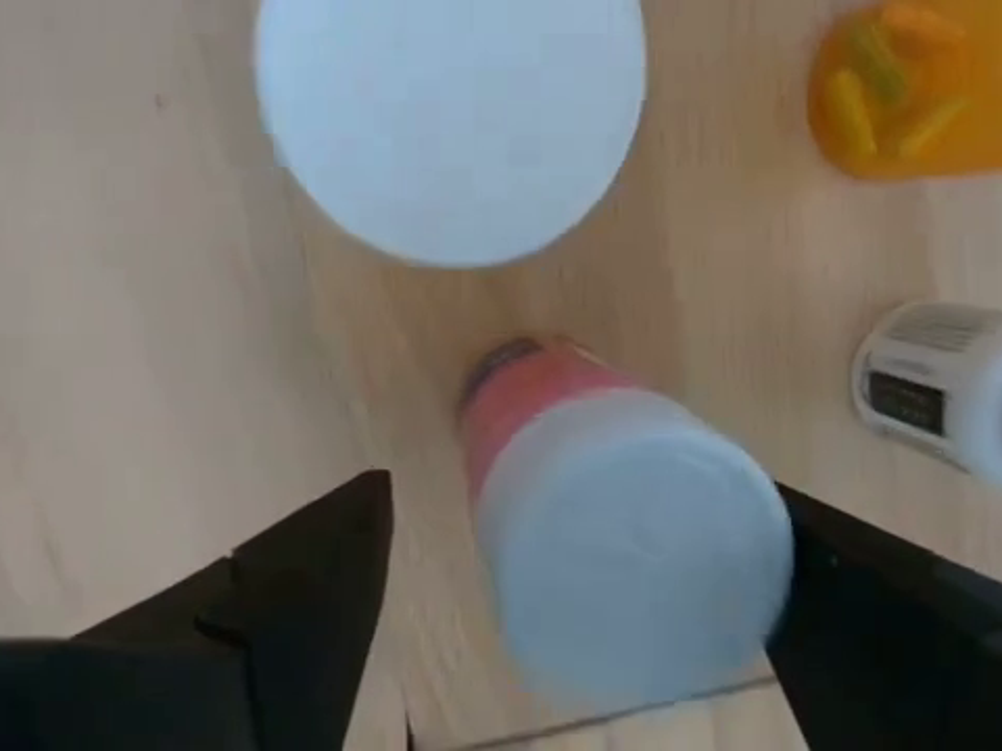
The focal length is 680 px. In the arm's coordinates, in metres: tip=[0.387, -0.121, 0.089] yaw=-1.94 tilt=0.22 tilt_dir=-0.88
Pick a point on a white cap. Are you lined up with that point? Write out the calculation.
White cap: at (635, 520)
Going straight down, the gripper lands at: (567, 493)
Offset right in the image ≈ 0.004 m
Offset up in the image ≈ 0.005 m, ignoring height (the point only appears below the landing spot because of the viewpoint)
Image right, in the arm's axes = (cos(yaw), sin(yaw)) = (cos(-1.94), sin(-1.94)) = (-0.361, -0.933)
Image up, in the arm's axes = (-sin(yaw), cos(yaw)) = (0.933, -0.361)
Move = offset right × image right + offset up × image up = 0.004 × (-0.361, -0.933) + 0.005 × (0.933, -0.361) = (0.003, -0.006) m
Goal = tip + move = (0.387, -0.121) + (0.003, -0.006) = (0.390, -0.127) m
Length of the move = √(0.003² + (-0.006)²) = 0.007 m
Lined up (within 0.02 m)? 0.007 < 0.02, so yes
